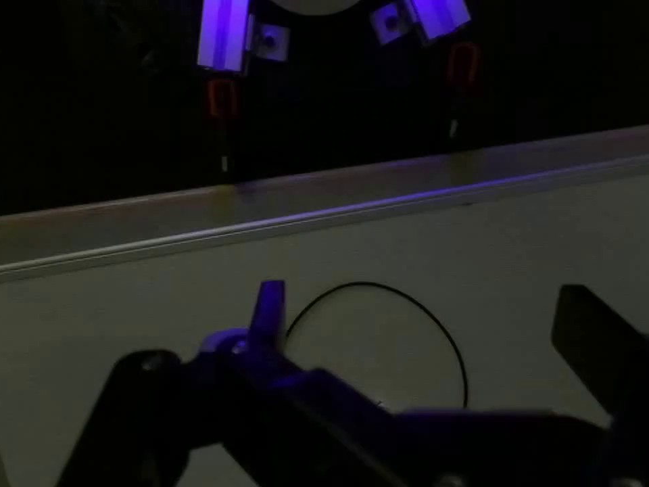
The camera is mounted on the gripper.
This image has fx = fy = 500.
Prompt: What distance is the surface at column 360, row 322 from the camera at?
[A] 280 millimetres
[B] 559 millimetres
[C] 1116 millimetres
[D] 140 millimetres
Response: [B]

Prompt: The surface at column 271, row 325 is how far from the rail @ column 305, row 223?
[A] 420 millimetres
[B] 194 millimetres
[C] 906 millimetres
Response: [A]

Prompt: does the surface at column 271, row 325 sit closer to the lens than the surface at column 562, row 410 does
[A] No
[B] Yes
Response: [B]

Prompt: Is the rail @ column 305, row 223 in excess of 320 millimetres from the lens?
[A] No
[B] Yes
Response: [B]

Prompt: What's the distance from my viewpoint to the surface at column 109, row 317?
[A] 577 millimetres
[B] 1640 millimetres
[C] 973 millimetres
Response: [A]

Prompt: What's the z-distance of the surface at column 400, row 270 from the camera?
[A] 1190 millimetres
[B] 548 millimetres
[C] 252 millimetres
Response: [B]

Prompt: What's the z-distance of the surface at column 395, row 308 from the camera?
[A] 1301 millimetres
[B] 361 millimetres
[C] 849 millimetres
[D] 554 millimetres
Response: [D]

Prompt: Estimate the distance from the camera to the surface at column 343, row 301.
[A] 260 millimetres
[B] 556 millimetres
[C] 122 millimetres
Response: [B]

